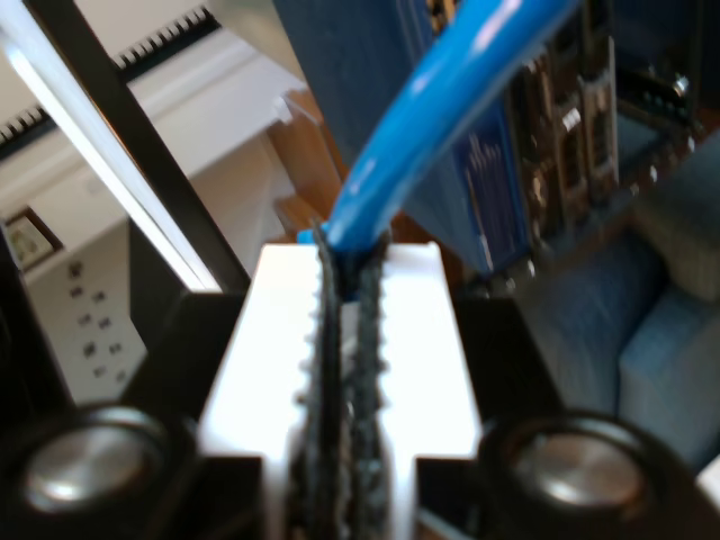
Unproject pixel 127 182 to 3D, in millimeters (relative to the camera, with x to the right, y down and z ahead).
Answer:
(-116, -41, 334)

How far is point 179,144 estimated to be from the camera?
3402 mm

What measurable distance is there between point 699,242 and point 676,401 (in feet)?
1.136

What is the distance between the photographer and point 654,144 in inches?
23.09

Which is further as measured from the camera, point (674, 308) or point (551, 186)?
point (674, 308)

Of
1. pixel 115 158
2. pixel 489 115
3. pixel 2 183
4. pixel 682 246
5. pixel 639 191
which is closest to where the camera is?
pixel 115 158

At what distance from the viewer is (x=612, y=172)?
51.1 centimetres

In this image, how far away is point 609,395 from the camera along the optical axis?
1.164m

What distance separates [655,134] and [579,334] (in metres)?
0.483

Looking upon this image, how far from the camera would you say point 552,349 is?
3.351 ft

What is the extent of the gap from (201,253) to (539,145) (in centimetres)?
23.4

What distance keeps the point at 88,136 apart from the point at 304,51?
24.6 cm

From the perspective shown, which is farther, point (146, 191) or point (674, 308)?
point (674, 308)

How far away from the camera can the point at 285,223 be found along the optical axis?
13.017ft

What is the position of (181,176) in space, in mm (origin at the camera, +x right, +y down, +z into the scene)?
(-88, -43, 324)

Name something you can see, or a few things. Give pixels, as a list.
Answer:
- cable (450, 101)

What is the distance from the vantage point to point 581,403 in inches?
44.20

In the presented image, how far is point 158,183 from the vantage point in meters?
0.320
